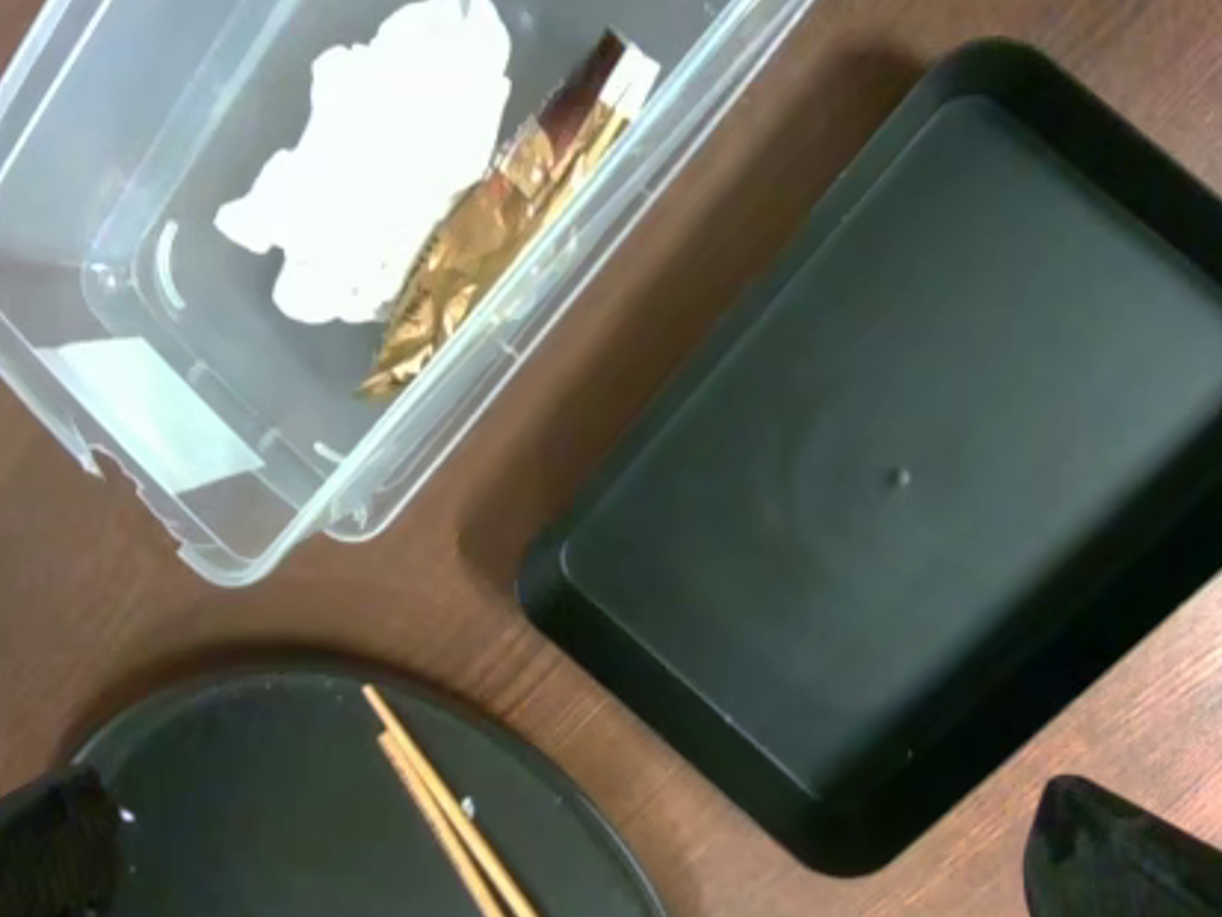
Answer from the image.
tub (x, y)	102,267
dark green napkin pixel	Not in view
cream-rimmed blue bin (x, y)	No cream-rimmed blue bin in this image
black bin pixel	963,504
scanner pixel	Can't see any scanner
